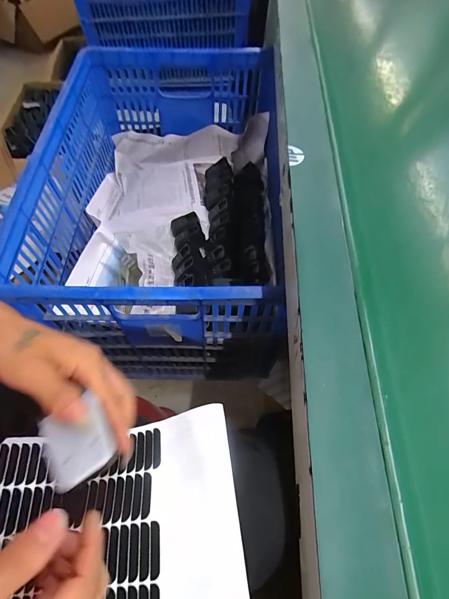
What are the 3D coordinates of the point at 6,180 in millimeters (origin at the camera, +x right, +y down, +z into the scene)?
(-697, -373, 956)

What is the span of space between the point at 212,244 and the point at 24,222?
350 mm

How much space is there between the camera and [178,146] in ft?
2.818

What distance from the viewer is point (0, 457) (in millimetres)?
260

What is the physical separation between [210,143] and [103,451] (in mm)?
876

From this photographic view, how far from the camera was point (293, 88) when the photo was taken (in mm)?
579

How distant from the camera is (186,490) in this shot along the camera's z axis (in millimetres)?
238

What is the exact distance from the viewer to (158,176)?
814 millimetres

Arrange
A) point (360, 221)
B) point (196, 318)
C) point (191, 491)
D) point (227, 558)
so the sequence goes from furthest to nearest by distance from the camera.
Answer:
point (360, 221)
point (196, 318)
point (191, 491)
point (227, 558)

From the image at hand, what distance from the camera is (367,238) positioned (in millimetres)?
1318

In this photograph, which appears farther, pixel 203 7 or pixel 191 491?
pixel 203 7

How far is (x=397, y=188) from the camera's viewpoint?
113.2 cm

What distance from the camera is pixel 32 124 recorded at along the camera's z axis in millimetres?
1309

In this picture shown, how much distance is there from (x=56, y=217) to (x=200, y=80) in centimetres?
86.9

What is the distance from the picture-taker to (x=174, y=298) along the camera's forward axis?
1.286 feet

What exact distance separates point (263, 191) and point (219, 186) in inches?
4.66

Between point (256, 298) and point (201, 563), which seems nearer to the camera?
point (201, 563)

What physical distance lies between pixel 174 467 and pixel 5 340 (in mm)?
176

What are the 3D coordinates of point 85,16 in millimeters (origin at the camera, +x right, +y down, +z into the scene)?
(-482, -953, 1099)

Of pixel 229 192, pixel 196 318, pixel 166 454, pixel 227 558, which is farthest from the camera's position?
pixel 229 192

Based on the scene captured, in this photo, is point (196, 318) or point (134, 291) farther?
point (196, 318)

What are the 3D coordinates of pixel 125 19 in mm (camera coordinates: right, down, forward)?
(-339, -926, 1087)

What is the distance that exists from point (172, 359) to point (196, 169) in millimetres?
498
